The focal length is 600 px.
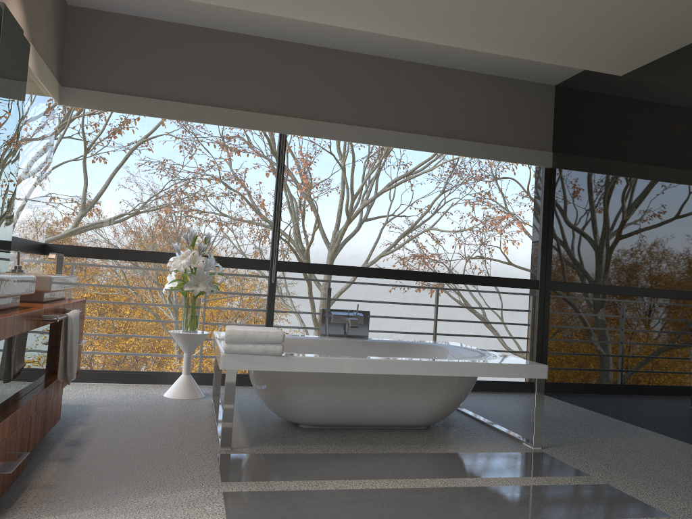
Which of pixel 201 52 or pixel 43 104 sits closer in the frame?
pixel 201 52

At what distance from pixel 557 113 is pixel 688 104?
164cm

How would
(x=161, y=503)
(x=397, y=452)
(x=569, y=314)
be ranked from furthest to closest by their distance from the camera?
(x=569, y=314)
(x=397, y=452)
(x=161, y=503)

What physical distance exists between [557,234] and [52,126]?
524 centimetres

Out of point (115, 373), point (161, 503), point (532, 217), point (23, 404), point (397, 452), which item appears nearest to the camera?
point (161, 503)

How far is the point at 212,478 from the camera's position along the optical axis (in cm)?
270

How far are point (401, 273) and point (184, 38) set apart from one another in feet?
9.02

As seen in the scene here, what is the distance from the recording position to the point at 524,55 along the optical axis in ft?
15.3

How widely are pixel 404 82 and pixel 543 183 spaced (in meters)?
1.68

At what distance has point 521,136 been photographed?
5771 mm

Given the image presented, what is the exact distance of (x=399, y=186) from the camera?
7.34 m

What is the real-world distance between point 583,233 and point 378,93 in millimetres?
2210

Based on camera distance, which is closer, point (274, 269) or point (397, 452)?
point (397, 452)

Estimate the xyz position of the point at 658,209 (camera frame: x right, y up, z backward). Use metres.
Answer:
(2.32, 0.33, -4.44)

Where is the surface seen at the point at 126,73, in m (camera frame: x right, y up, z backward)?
(-1.79, 1.47, -4.89)

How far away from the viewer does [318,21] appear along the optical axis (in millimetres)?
4301

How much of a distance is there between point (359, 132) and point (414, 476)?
3.27 metres

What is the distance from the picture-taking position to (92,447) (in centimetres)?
304

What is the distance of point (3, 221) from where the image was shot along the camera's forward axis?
352 cm

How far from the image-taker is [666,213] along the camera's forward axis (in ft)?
14.3

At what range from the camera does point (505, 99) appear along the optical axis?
5744 mm

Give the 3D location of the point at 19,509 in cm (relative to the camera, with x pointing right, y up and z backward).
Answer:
(-121, -95, -222)

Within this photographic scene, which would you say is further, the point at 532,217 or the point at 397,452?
the point at 532,217
